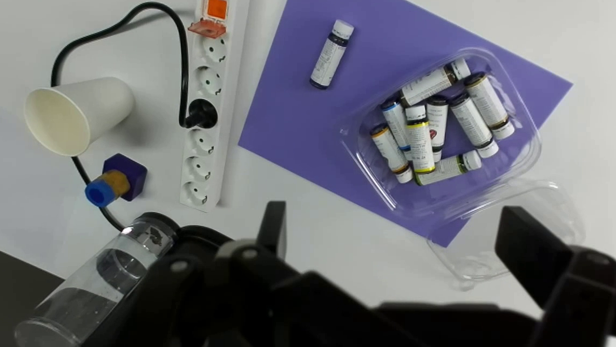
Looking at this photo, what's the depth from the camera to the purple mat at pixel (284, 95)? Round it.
About 0.52 m

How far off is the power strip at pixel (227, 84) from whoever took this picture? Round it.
About 0.50 m

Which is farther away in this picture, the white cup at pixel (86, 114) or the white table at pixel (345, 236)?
The white table

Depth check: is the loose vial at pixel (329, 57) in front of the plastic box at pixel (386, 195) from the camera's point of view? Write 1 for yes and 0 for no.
1

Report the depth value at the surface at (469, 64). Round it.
About 0.44 m

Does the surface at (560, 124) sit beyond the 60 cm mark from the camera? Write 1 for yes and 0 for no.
0

